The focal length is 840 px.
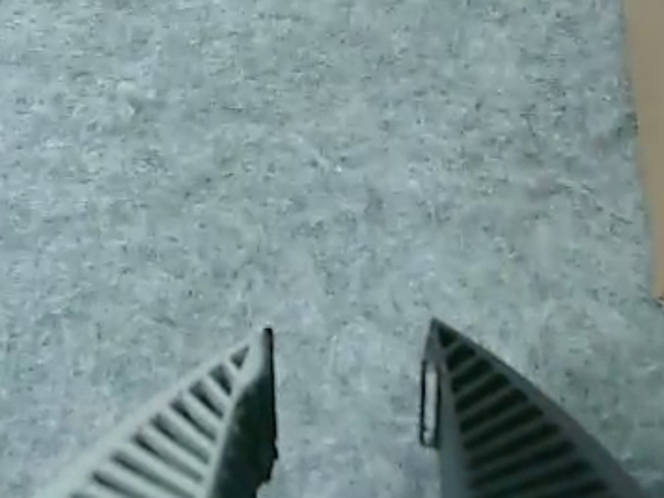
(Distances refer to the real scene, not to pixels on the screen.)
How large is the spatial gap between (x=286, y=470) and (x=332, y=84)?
133mm

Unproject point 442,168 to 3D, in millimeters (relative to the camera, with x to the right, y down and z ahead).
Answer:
(35, -25, 262)

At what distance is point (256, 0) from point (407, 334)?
150 mm

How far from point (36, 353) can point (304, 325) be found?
0.238 feet

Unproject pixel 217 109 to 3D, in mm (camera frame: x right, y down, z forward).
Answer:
(-38, -47, 280)

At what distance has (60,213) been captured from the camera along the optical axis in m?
0.260

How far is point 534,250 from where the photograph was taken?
243mm

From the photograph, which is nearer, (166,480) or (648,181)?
(166,480)

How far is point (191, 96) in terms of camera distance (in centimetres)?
28.4

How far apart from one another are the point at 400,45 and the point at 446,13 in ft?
0.079

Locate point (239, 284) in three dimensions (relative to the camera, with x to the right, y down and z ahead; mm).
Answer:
(-26, 10, 242)

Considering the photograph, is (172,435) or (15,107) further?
(15,107)

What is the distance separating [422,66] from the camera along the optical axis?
28.8 centimetres

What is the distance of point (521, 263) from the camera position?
241 mm

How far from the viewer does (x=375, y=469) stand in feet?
0.694

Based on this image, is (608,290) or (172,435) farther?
(608,290)

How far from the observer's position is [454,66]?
28.8 cm

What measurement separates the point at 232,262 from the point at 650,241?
123 millimetres

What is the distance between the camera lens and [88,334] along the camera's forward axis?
0.772 ft

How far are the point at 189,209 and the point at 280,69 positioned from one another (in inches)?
2.56

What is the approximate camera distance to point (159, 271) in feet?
0.805
